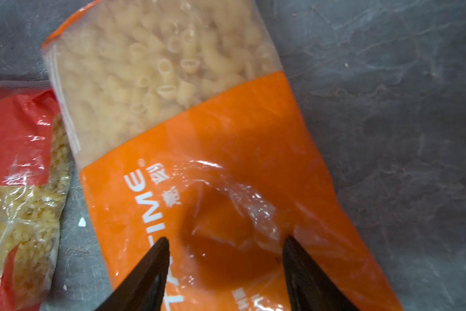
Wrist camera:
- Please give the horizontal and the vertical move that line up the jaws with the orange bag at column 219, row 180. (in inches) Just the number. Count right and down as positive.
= 0.0, -1.1
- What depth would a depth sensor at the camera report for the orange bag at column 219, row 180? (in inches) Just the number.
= 3.7
